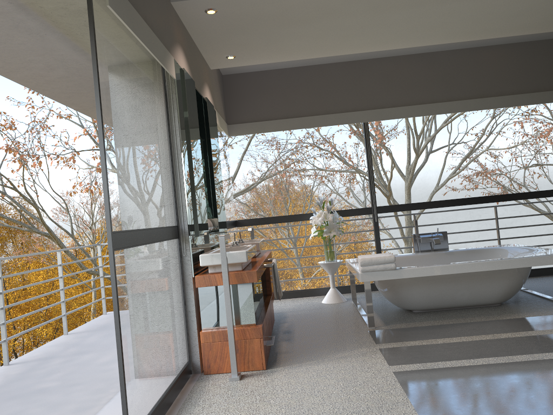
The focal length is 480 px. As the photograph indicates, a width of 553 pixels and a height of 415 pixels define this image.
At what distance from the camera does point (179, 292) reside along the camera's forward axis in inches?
180

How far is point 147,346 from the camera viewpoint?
14.2 ft

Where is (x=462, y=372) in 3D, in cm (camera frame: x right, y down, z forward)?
(116, 106, 299)

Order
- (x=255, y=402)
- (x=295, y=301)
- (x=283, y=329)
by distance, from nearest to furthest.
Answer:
(x=255, y=402), (x=283, y=329), (x=295, y=301)

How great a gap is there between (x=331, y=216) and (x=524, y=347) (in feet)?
8.66

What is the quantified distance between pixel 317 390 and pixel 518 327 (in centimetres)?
197

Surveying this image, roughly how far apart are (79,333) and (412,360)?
375 centimetres

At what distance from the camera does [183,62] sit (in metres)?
3.93

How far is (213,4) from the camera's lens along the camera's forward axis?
3765 millimetres

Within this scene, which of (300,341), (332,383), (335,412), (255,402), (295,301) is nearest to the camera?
(335,412)

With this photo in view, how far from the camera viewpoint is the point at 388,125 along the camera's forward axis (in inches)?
318

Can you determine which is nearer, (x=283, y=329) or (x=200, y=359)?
(x=200, y=359)

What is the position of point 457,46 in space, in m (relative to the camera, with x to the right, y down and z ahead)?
(2.29, -1.98, 6.07)

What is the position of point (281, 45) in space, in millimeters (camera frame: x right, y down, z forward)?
(46, -1579, 4818)

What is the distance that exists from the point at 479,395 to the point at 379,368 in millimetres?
726

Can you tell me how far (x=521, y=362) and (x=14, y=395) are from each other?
344 cm

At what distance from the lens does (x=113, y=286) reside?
7.32ft

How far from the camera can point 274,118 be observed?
246 inches

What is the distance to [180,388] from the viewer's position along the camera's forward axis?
3.14m

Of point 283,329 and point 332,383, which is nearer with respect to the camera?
point 332,383

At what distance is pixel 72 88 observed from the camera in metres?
4.03

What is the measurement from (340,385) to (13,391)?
2.37m

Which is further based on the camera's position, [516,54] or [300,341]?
[516,54]
